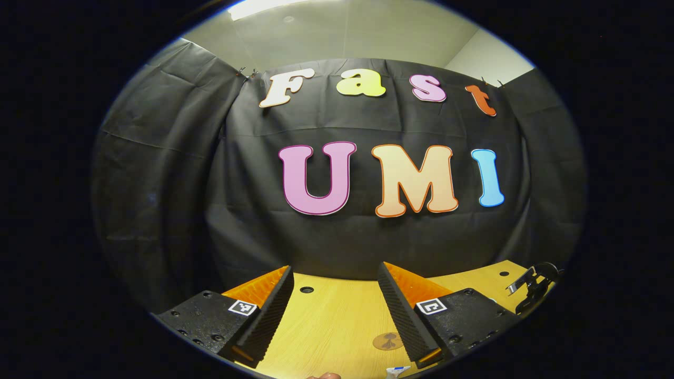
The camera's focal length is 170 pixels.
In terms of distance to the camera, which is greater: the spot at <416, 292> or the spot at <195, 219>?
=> spot at <195, 219>
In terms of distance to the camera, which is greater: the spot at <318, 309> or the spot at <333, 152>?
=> spot at <333, 152>
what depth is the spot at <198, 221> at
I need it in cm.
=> 56.7
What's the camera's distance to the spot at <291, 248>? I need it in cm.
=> 64.8
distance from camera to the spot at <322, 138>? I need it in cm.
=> 65.5
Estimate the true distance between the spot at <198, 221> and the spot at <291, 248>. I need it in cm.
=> 46.9
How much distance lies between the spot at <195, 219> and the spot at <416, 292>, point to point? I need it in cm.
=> 82.7
